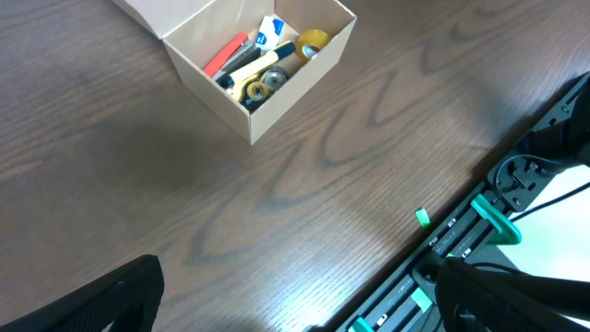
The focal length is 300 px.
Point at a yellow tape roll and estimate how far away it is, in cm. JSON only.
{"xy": [314, 40], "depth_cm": 40.9}
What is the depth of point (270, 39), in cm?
44.9
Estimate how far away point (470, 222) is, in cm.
40.1
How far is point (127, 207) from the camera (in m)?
0.374
